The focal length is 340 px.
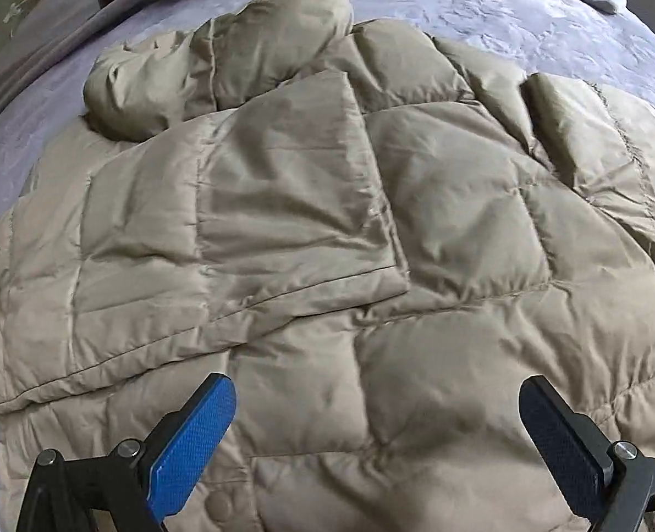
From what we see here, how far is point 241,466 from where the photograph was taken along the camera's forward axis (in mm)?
128

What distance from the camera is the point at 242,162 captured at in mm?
164

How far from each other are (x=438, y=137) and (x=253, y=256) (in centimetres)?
11.7

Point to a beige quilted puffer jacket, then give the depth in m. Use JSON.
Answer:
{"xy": [348, 232], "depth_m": 0.152}

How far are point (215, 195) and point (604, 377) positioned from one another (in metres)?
0.212

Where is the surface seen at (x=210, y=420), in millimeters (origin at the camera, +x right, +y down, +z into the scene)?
(-37, 47, 92)

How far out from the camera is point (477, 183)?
157 millimetres

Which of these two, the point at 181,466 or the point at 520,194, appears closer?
the point at 181,466

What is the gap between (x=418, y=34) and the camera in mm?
194

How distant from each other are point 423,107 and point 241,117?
0.105 meters

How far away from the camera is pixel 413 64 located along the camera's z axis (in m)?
0.183

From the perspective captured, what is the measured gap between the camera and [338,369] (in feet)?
0.457

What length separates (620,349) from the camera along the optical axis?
4.56 inches

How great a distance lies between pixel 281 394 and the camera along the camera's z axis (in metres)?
0.138

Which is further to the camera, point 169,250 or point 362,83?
point 362,83

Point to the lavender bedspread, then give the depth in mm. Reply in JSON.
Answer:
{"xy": [509, 19], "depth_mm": 236}

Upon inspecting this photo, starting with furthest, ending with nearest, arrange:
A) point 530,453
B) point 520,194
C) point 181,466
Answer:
point 520,194 → point 530,453 → point 181,466

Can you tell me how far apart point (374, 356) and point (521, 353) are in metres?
0.065

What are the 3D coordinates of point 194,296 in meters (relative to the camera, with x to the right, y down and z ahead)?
(-0.062, 0.014, 0.148)
